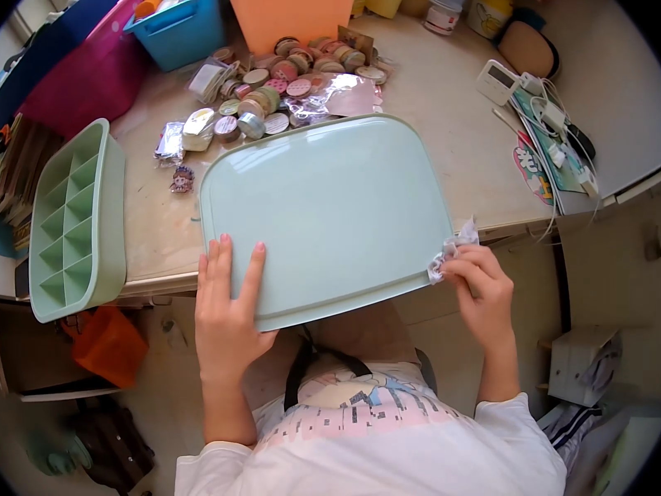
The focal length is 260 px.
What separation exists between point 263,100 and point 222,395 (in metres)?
0.387

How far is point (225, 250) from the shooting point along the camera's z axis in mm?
270

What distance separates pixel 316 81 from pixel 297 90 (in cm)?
3.6

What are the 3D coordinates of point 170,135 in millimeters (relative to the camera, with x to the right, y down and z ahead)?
(-242, -174, 304)

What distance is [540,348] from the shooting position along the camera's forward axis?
95.9 cm

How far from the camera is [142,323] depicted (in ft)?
2.940

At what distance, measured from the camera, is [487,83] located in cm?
35.5

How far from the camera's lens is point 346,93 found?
1.044ft

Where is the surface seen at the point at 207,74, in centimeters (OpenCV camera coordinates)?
(-18.7, -27.2, 29.1)

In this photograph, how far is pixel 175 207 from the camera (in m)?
0.297

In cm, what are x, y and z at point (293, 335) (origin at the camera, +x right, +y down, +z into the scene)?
(-8.1, 19.2, 53.3)

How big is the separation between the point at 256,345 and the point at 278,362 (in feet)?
0.748

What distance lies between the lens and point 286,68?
0.996 ft

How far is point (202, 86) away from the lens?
0.296 meters

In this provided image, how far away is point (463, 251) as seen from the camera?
0.287m
